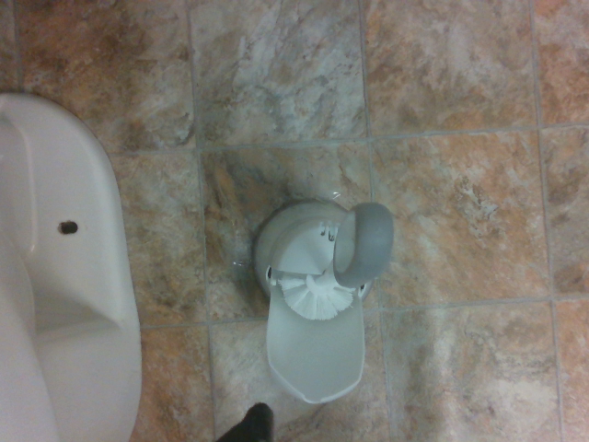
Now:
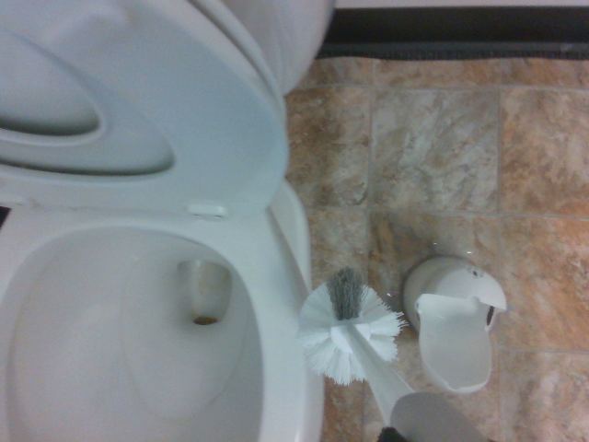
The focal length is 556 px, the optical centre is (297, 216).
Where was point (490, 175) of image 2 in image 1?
[354, 87]
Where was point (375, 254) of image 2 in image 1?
[214, 210]
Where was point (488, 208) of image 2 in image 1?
[354, 132]
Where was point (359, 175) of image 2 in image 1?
[180, 103]
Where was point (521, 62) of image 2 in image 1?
out of view
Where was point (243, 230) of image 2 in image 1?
out of view
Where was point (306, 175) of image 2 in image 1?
[105, 109]
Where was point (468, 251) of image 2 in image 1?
[334, 192]
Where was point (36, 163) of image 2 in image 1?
out of view
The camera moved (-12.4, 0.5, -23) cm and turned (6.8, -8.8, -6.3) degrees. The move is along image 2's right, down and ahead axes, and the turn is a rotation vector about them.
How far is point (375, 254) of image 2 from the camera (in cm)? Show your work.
Same point in image 1: (214, 210)
Lens distortion: small
With the camera's turn undone = (214, 210) rotated by (-6.8, 8.8, 6.3) degrees = (297, 272)
Shift in x = 297 - 375 = -78 px
Pixels from centre = 297 - 297 = 0 px
Depth = (focal length * move right - pixels from centre * move ahead) / shift = (556 * (-12.4) - 0 * (-23)) / (-78) = (-6894.4 - 0) / (-78) = -6894.4 / (-78) = 88.4 cm
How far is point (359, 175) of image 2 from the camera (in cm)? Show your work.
Same point in image 1: (180, 103)
Lens distortion: small
With the camera's turn undone = (180, 103) rotated by (-6.8, 8.8, 6.3) degrees = (277, 165)
Shift in x = 277 - 359 = -82 px
Pixels from centre = 277 - 297 = -20 px
Depth = (focal length * move right - pixels from centre * move ahead) / shift = (556 * (-12.4) - (-20) * (-23)) / (-82) = (-6894.4 - 460) / (-82) = -7354.4 / (-82) = 89.7 cm
